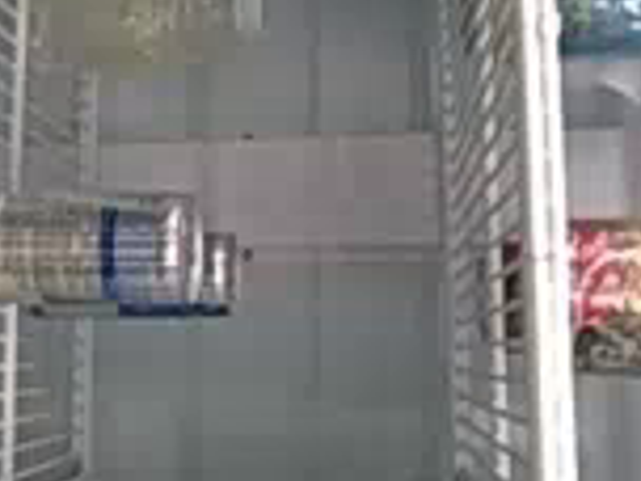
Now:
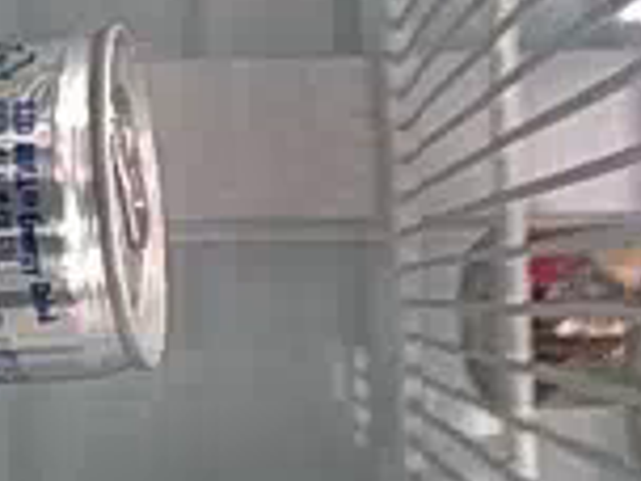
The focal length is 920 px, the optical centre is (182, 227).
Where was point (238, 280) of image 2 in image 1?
[341, 287]
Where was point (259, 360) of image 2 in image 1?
[356, 342]
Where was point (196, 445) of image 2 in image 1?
[311, 400]
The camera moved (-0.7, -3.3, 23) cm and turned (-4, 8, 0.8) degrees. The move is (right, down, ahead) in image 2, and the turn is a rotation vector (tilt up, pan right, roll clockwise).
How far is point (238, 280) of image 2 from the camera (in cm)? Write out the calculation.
Same point in image 1: (341, 287)
Lens distortion: small
With the camera's turn undone = (341, 287) rotated by (4, -8, -0.8) degrees = (211, 221)
Shift in y = 221 − 280 = -59 px
Pixels from centre = 221 − 227 = -6 px
Depth = (focal length × move down − pixels from centre × move ahead) / shift = (920 × (-3.3) − (-6) × 23) / (-59) = (-3036 − (-138)) / (-59) = -2898 / (-59) = 49.1 cm
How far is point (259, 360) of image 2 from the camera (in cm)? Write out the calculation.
Same point in image 1: (356, 342)
Lens distortion: small
With the camera's turn undone = (356, 342) rotated by (4, -8, -0.8) degrees = (226, 274)
Shift in y = 274 − 360 = -86 px
Pixels from centre = 274 − 227 = 47 px
Depth = (focal length × move down − pixels from centre × move ahead) / shift = (920 × (-3.3) − 47 × 23) / (-86) = (-3036 − 1081) / (-86) = -4117 / (-86) = 47.9 cm
